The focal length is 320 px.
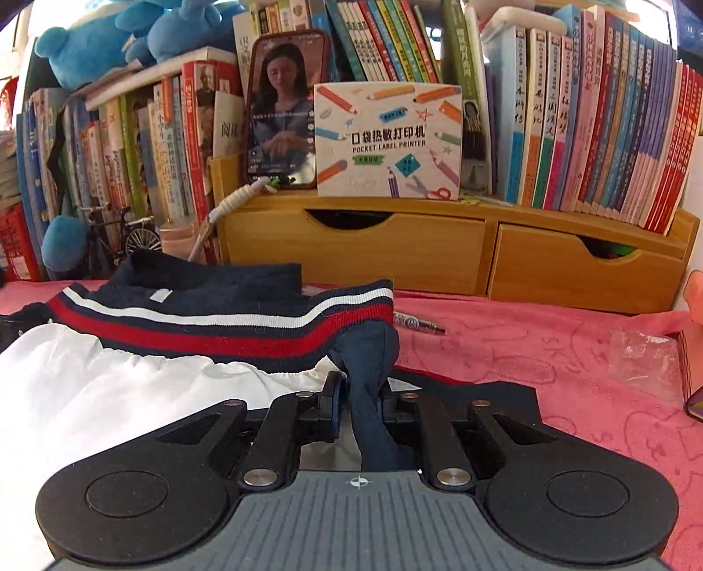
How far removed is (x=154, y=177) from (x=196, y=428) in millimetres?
368

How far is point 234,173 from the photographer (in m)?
0.29

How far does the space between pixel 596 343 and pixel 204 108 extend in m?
0.40

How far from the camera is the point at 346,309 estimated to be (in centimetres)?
18.4

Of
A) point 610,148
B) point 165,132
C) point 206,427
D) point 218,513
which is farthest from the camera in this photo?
point 165,132

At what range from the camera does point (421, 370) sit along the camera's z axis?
21.1 centimetres

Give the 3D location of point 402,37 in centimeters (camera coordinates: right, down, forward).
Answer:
(4.2, -25.4, 23.9)

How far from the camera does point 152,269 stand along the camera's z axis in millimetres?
250

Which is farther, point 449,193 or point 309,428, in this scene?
point 449,193

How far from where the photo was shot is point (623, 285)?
242 mm

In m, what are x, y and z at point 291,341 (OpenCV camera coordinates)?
(-0.038, 0.023, 0.186)

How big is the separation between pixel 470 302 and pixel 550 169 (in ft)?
0.47

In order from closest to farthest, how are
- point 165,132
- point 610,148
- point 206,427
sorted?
point 206,427 → point 610,148 → point 165,132

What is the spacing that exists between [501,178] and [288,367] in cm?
24.3

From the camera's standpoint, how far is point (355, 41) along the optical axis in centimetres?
24.7

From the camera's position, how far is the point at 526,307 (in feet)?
0.88

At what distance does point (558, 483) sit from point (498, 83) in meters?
0.31

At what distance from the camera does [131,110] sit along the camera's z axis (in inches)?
10.73

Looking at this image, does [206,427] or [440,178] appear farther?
[440,178]

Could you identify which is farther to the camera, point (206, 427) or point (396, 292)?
point (396, 292)

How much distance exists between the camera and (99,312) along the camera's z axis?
0.638ft

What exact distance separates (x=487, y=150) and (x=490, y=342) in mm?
174

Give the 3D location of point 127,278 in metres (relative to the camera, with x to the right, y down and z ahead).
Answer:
(-0.201, -0.021, 0.234)
